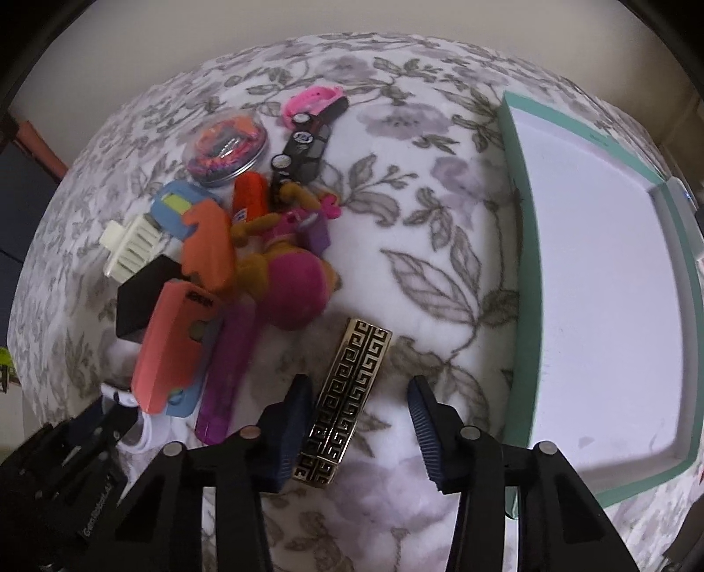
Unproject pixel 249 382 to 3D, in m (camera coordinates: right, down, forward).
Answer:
(-0.057, 0.038, 0.133)

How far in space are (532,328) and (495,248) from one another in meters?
0.058

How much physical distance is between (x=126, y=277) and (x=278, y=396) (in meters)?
0.151

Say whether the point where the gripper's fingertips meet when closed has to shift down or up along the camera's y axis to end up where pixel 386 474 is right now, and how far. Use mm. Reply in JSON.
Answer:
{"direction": "down", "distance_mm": 43}

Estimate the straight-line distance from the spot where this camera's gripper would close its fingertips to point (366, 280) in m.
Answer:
0.054

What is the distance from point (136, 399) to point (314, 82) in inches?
12.43

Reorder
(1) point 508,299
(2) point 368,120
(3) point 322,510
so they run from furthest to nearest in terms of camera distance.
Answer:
(2) point 368,120 → (1) point 508,299 → (3) point 322,510

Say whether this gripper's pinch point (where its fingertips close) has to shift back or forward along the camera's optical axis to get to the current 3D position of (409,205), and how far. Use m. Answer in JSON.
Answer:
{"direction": "forward", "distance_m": 0.025}

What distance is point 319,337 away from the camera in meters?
0.137

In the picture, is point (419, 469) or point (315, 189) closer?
point (419, 469)

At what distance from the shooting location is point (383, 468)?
11.6 centimetres

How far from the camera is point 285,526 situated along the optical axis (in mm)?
108

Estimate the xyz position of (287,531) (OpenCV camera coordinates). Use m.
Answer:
(-0.038, 0.120, 0.107)

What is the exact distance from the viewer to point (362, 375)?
122 mm

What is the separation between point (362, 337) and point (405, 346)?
0.074ft

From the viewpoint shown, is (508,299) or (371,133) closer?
(508,299)

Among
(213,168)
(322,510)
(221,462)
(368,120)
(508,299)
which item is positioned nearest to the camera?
(221,462)

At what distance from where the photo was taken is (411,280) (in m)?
0.141

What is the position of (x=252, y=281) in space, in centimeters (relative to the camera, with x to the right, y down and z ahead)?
(-4.4, -1.2, 10.8)

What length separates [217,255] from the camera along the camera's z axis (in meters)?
0.132

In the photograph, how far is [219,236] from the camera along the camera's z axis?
0.450 ft

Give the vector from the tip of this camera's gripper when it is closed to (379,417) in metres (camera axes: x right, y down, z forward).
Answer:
(0.010, 0.015, -0.006)

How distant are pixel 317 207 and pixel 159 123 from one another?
0.350m

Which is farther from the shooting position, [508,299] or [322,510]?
[508,299]

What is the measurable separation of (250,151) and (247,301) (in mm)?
115

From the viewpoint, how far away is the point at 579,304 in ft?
0.411

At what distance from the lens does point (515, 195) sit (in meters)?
0.142
